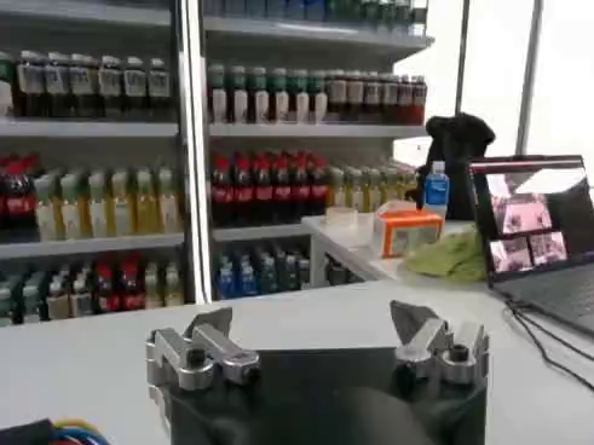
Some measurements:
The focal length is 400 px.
**Question:** Distance of the point at (554, 368) relative to the point at (294, 185) in feet? Round it.
**Answer:** A string stretched from the point at (294, 185) to the point at (554, 368) would measure 4 ft.

**Question:** Distance of the point at (444, 73) relative to the point at (30, 213) in feet? Round it.
**Answer:** A string stretched from the point at (30, 213) to the point at (444, 73) would measure 7 ft.

**Question:** Distance of the point at (142, 120) relative to the point at (525, 34) in feet? Round it.
**Answer:** A string stretched from the point at (525, 34) to the point at (142, 120) would measure 8 ft.

**Question:** the point at (142, 120) further than 1.9 ft from cam
Yes or no?
**Answer:** yes

**Question:** Which one is closer to the lens, the point at (65, 63) or the point at (525, 34), in this image?
**Answer:** When the point at (65, 63) and the point at (525, 34) are compared by distance to the camera, the closer is the point at (65, 63).

**Question:** The point at (294, 185) and the point at (444, 73): which of them is farther from the lens?
**Answer:** Between the point at (294, 185) and the point at (444, 73), the object deeper in the scene is the point at (444, 73).

**Question:** depth of the point at (30, 213)
In feet, please. Round it.
**Answer:** The depth of the point at (30, 213) is 4 ft.

